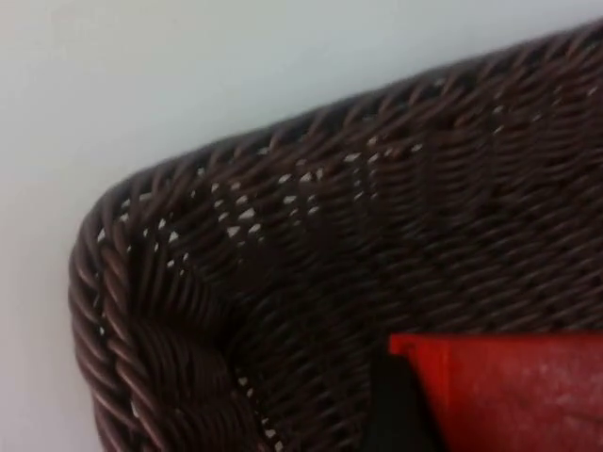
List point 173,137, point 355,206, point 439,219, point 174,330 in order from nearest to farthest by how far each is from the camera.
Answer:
point 174,330, point 355,206, point 439,219, point 173,137

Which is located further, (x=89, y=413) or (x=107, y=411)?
(x=89, y=413)

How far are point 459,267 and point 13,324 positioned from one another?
0.550 ft

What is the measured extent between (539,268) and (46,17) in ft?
0.78

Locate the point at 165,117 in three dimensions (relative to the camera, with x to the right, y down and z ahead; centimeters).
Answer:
(-6.0, -5.1, 24.9)

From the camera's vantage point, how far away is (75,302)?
0.501 feet

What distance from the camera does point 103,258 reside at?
0.16 meters

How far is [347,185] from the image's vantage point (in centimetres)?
19.1

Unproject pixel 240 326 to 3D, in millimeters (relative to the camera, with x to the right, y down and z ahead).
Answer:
(-23, 32, 206)

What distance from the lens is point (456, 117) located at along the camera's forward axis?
0.18 meters

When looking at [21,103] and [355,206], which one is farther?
[21,103]

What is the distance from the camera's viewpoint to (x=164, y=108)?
0.25 meters

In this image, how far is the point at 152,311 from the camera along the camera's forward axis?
0.16 metres

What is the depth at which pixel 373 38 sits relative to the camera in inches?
10.48

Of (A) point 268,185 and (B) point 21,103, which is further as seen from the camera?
(B) point 21,103

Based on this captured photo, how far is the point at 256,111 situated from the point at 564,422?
19.1 centimetres

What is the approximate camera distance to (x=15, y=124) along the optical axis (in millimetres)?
245

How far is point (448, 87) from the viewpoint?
0.18 meters

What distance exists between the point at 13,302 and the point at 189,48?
5.14 inches

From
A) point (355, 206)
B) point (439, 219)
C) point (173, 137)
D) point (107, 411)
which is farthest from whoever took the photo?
point (173, 137)

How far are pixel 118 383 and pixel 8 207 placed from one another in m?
0.12

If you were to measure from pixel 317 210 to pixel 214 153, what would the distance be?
0.140 feet

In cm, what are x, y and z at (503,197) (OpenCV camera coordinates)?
(7.7, -1.5, 22.5)
